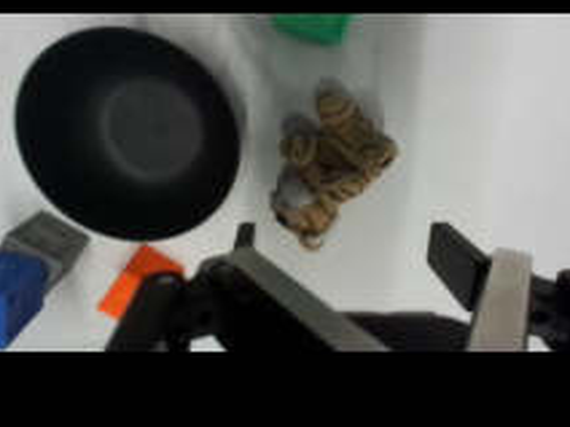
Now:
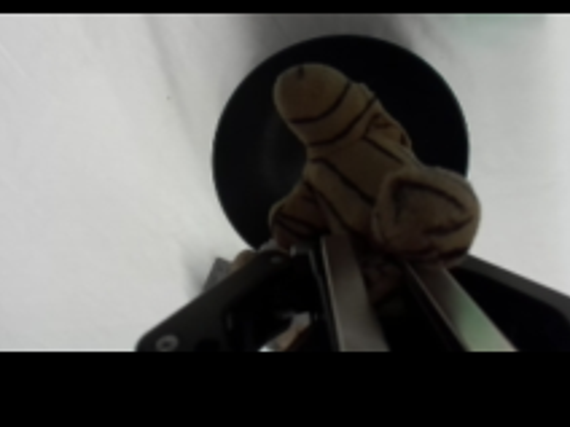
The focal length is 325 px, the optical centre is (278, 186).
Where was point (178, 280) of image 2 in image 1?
[0, 229]
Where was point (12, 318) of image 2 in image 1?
out of view
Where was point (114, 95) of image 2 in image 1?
out of view
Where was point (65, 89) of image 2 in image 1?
out of view
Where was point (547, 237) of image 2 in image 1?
[330, 239]
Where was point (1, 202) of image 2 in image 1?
out of view
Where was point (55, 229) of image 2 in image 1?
out of view
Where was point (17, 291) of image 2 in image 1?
out of view
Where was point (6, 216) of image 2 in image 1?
out of view
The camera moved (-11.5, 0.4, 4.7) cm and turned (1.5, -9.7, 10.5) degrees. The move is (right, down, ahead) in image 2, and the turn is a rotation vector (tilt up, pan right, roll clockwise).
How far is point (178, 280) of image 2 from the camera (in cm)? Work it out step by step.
Match in image 1: (0, 229)
Lens distortion: small
With the camera's turn undone = (0, 229) rotated by (-1.5, 9.7, -10.5) degrees = (94, 272)
Disparity in x = 94 − 178 = -84 px
Pixels from centre = 94 − 278 = -184 px
Depth = (focal length × move right − pixels from centre × move ahead) ÷ disparity = (325 × (-11.5) − (-184) × 4.7) ÷ (-84) = (-3737.5 − (-864.8)) ÷ (-84) = -2872.7 ÷ (-84) = 34.2 cm
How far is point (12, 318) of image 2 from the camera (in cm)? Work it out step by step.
Match in image 1: out of view, so can't triangulate
Depth ≈ 37.2 cm
